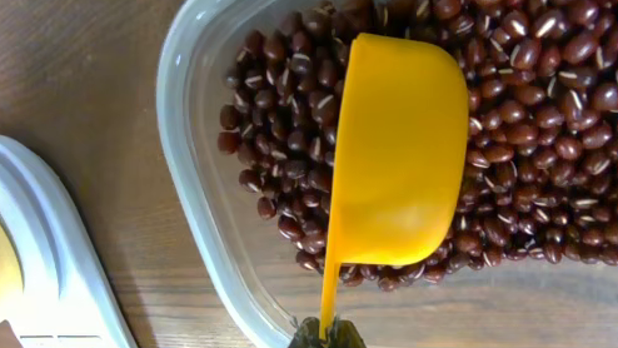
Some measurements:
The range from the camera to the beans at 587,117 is 0.099 meters.
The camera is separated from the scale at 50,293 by 0.290 meters.
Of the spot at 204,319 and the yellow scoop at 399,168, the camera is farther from the spot at 204,319.
